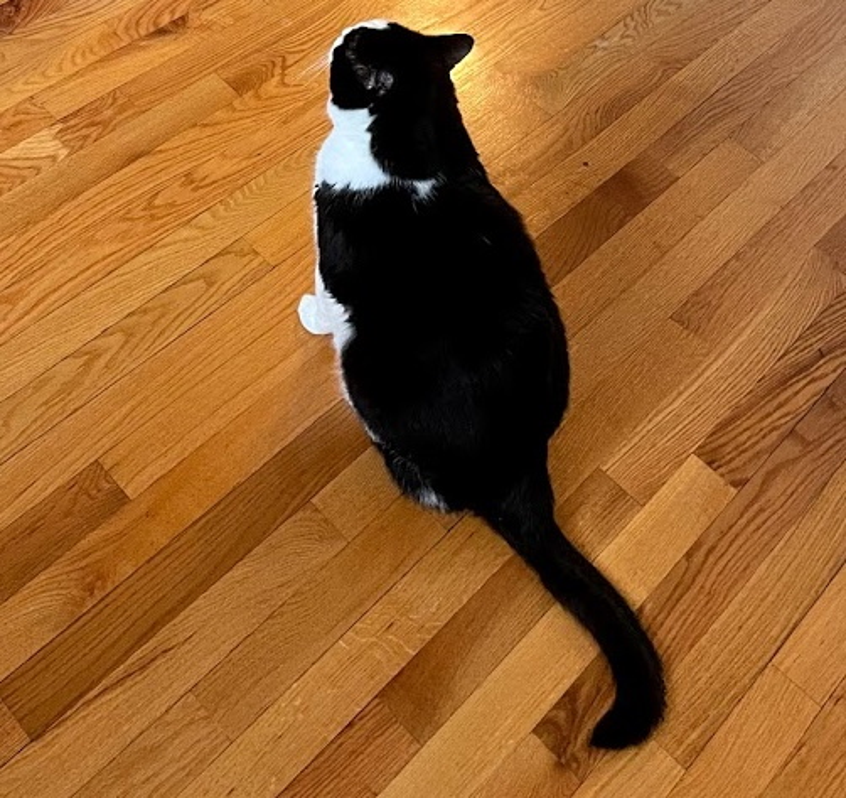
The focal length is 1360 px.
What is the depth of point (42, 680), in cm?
113.6
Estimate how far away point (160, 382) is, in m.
1.282
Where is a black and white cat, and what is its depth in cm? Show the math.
Position in the image: (452, 329)
Opposite edges: (341, 36), (614, 744)
Size in pixels = sqrt((614 - 341)^2 + (744 - 36)^2) = 759 px
True size ≈ 62.0 cm
Distance from the camera = focal length * true size / size in pixels = 1360 * 62.0 / 759 = 111.1 cm
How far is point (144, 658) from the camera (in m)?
1.152
